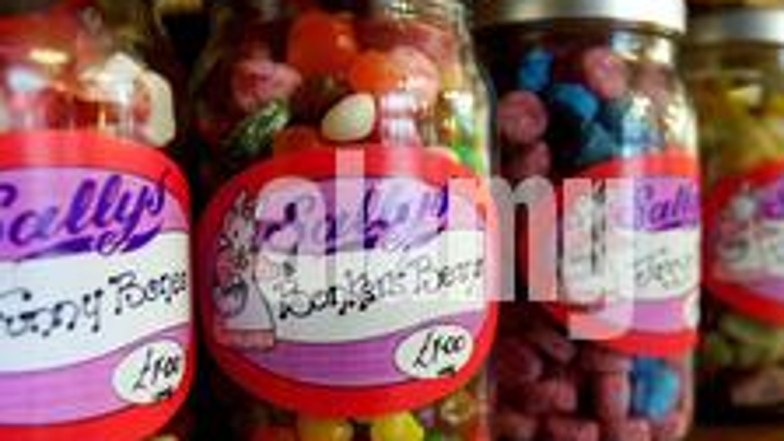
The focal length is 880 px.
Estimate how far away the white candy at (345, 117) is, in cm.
33.2
